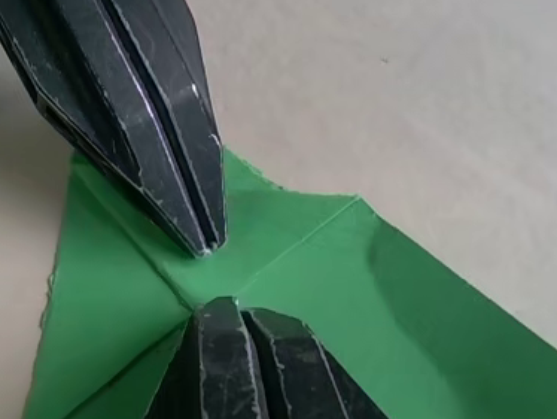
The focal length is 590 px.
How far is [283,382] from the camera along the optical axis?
6.9cm

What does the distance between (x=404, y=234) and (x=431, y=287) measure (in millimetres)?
12

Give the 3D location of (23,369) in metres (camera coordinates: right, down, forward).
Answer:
(-0.044, 0.028, 0.096)

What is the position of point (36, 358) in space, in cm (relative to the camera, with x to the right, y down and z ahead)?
(-4.2, 2.6, 9.7)

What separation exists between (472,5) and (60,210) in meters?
0.11

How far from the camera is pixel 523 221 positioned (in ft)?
0.39

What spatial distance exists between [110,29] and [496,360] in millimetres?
86

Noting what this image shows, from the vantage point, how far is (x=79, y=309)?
0.10 metres

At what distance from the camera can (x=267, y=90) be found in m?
0.14

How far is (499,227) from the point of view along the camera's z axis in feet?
0.39

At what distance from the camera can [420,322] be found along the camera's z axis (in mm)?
106

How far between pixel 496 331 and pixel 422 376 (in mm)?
16

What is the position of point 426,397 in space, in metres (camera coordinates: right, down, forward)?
(0.025, 0.031, 0.099)

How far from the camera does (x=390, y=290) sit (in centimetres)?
11.1

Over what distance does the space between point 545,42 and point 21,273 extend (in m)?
0.13

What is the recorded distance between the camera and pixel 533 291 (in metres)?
0.11

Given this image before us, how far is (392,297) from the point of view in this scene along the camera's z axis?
0.11 metres

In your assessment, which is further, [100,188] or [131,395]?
[100,188]

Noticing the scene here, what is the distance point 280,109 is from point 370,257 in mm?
40
